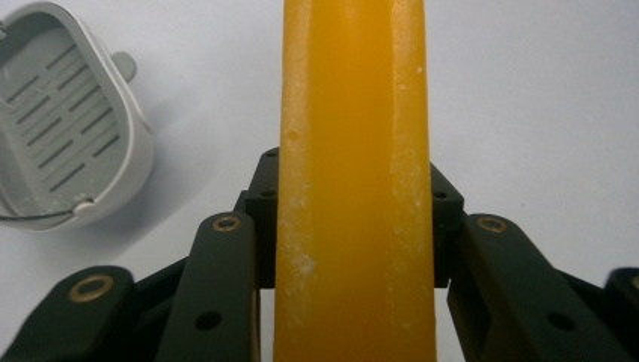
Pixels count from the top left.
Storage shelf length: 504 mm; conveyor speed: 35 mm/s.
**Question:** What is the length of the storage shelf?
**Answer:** The storage shelf is 504 mm long.

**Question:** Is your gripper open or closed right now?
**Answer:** Partly open, around an object

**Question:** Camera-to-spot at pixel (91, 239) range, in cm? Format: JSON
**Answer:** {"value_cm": 19.8}

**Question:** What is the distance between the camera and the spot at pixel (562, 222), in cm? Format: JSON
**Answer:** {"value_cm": 20.7}

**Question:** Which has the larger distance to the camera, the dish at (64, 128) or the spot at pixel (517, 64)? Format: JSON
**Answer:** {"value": "spot at pixel (517, 64)"}

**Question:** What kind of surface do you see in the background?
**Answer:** A plain white surface

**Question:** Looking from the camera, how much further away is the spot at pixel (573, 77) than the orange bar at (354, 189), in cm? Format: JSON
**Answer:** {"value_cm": 16.3}

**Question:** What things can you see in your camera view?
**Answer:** I can see a long yellow-orange bar, a light grey slotted container with a thin wire handle, and the dark fingers of my gripper.

